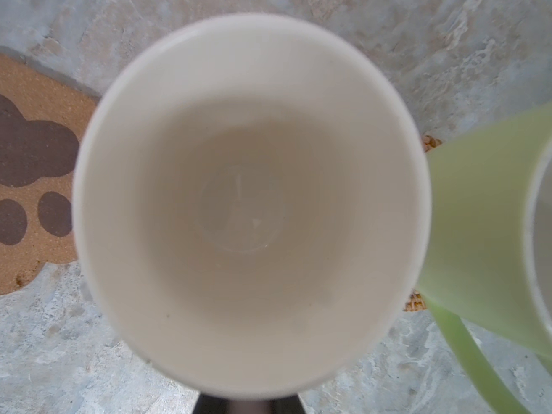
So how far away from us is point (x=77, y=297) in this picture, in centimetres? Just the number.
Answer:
16.4
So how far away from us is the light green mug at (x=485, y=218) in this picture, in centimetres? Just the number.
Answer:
9.5
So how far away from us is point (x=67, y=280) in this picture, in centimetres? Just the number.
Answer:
16.3
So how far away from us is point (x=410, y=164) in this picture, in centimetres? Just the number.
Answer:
7.1
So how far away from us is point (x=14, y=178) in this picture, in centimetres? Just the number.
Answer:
15.6
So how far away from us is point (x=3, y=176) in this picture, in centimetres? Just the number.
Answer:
15.5
